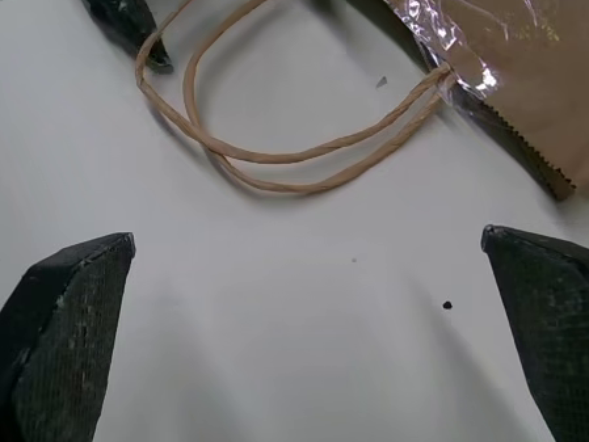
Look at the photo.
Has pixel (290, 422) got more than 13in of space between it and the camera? no
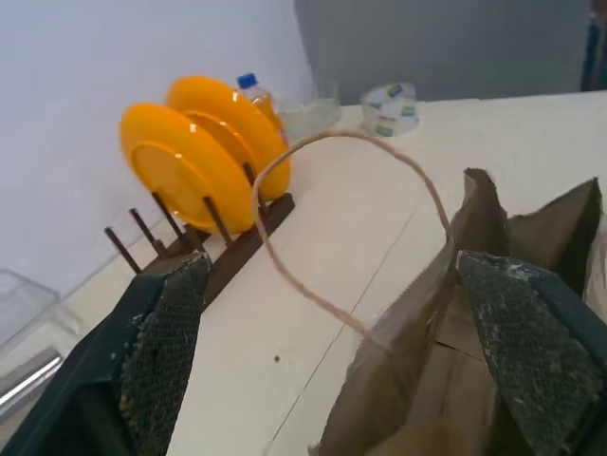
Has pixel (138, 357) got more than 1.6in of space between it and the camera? yes
